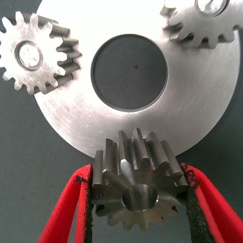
Query: At what distance from the camera does the surface at (186, 46) appear, in m? Answer in JSON.
Result: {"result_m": 0.122}
Query: Of the smaller gear located at (136, 194) and the round steel plate located at (197, 121), which has the smaller depth? Answer in JSON.
Result: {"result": "smaller gear"}
Query: what is distance of the surface at (160, 134) to the camera
Measure in m. Answer in JSON.
Result: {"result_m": 0.147}
Query: How far is the surface at (188, 145) beyond the surface at (235, 46) as seen from the camera, in m? Answer in JSON.
Result: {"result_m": 0.026}
Query: Estimate depth: the surface at (16, 172). Measure in m. Answer in JSON.
Result: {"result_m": 0.179}
